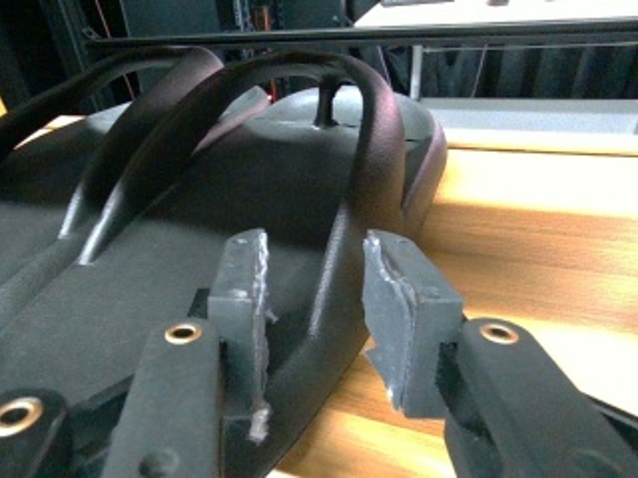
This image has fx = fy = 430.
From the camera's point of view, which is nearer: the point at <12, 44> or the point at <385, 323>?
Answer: The point at <385, 323>
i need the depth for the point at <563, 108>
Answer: About 1.59 m
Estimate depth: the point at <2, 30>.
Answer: About 1.25 m
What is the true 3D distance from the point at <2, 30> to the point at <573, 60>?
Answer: About 2.06 m
